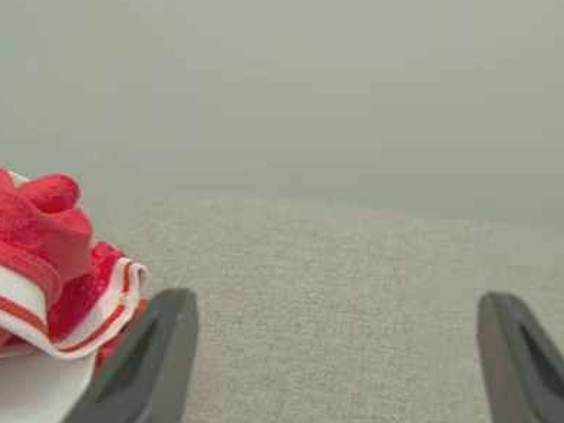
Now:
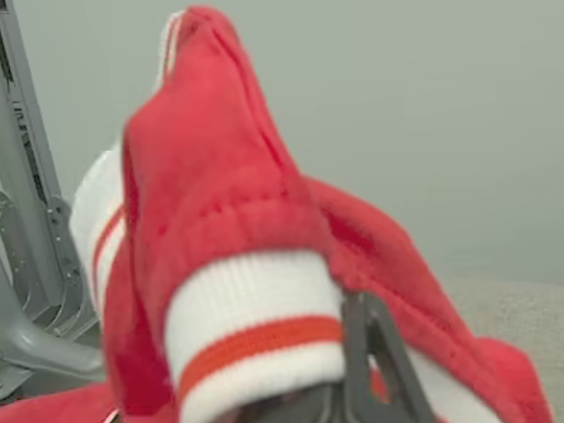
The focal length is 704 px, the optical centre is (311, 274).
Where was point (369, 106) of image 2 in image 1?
[151, 54]
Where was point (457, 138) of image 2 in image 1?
[232, 87]
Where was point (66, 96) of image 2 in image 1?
out of view
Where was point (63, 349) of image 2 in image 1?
out of view
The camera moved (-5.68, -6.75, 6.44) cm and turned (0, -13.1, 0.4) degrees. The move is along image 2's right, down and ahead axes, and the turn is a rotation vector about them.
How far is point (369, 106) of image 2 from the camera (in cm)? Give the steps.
Same point in image 1: (151, 54)
Lens distortion: small
Without the rotation = (151, 54) rotated by (0, 13.1, -0.4) degrees = (313, 60)
Parallax in x = 313 − 369 = -56 px
Pixels from centre = 313 − 311 = 2 px
Depth = (focal length × move right − pixels from centre × move ahead) ÷ parallax = (704 × (-5.68) − 2 × 6.44) ÷ (-56) = (-3998.72 − 12.88) ÷ (-56) = -4011.6 ÷ (-56) = 71.6 cm
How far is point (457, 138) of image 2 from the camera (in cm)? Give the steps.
Same point in image 1: (232, 87)
Lens distortion: small
Without the rotation = (232, 87) rotated by (0, 13.1, -0.4) degrees = (392, 87)
Parallax in x = 392 − 457 = -65 px
Pixels from centre = 392 − 311 = 81 px
Depth = (focal length × move right − pixels from centre × move ahead) ÷ parallax = (704 × (-5.68) − 81 × 6.44) ÷ (-65) = (-3998.72 − 521.64) ÷ (-65) = -4520.36 ÷ (-65) = 69.5 cm
